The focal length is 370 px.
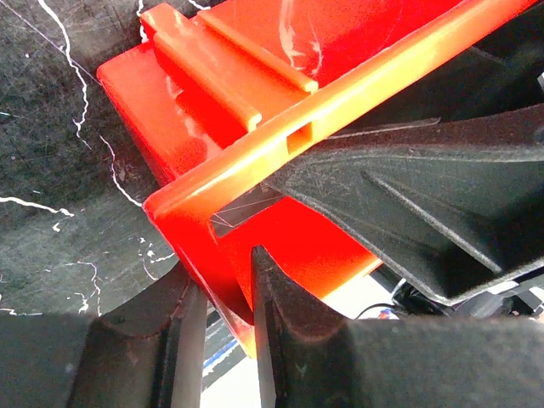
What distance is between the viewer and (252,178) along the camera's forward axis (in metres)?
0.087

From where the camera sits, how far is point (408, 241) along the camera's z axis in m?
0.131

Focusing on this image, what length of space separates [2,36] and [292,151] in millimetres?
88

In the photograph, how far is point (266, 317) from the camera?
0.254ft

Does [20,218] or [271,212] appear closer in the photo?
[20,218]

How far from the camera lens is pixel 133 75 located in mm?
112

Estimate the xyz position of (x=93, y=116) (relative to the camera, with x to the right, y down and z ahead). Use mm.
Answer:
(-65, -32, 128)

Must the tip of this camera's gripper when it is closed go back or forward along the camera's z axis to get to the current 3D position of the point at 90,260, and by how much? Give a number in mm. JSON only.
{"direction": "forward", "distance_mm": 20}

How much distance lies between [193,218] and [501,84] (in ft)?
0.353

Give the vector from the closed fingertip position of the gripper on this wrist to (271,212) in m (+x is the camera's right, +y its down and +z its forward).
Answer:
(0.017, -0.015, 0.042)

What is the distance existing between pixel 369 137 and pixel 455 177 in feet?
0.087

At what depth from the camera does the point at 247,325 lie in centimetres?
11.6

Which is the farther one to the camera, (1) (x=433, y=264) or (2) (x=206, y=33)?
(1) (x=433, y=264)

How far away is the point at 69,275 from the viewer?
0.164 m

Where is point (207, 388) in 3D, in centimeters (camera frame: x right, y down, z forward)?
(-7.0, 20.0, 38.9)

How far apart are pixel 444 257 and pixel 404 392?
0.368 feet

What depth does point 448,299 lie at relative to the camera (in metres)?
0.127

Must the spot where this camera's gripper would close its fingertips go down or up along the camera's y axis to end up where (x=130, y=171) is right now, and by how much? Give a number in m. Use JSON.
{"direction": "up", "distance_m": 0.033}

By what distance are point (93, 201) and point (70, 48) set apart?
2.52 inches

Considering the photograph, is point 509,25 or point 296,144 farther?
point 509,25

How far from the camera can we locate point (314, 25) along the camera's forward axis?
0.367 ft

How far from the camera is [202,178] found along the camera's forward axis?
0.079 meters

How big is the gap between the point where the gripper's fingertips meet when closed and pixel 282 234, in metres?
0.040

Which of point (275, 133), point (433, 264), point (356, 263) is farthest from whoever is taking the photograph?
point (356, 263)

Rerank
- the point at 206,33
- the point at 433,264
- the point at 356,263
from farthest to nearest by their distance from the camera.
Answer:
the point at 356,263, the point at 433,264, the point at 206,33

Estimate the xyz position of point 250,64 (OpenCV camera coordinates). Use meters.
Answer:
(-0.006, -0.038, 0.101)

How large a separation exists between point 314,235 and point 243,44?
0.102m
